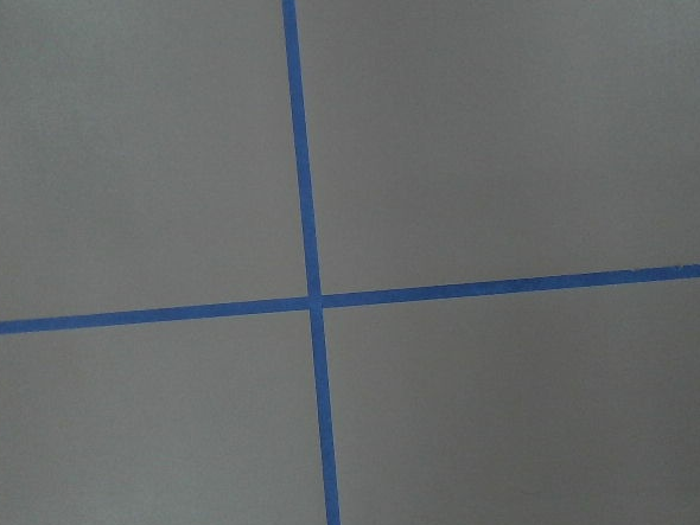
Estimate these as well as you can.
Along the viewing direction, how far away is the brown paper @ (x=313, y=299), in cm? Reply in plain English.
From the lens, the brown paper @ (x=313, y=299) is about 41.0cm away.

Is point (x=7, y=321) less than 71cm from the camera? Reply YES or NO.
YES

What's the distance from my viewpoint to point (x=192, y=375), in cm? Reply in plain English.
In this image, the depth of point (x=192, y=375) is roughly 41.8cm.

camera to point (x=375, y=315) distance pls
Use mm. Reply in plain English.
Seen from the camera, point (x=375, y=315) lies at a depth of 406mm.

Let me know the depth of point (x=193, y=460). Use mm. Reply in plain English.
Point (x=193, y=460) is at a depth of 418mm.

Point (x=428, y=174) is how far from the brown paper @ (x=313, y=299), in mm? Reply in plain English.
Straight-line distance, the brown paper @ (x=313, y=299) to point (x=428, y=174): 125mm.

